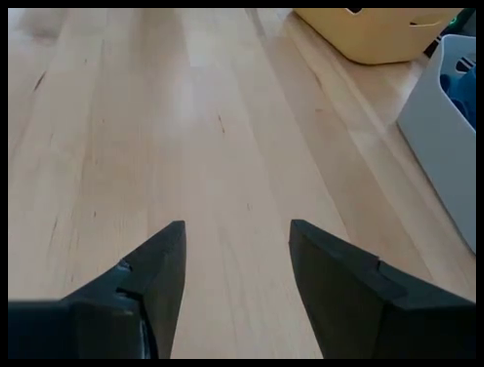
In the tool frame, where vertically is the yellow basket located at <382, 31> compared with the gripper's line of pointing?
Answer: 9.2 centimetres up.
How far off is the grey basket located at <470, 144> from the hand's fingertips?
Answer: 22.2 centimetres.
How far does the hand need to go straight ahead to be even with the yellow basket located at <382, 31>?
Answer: 29.4 centimetres.
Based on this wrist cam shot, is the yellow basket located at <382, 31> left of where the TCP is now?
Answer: No.
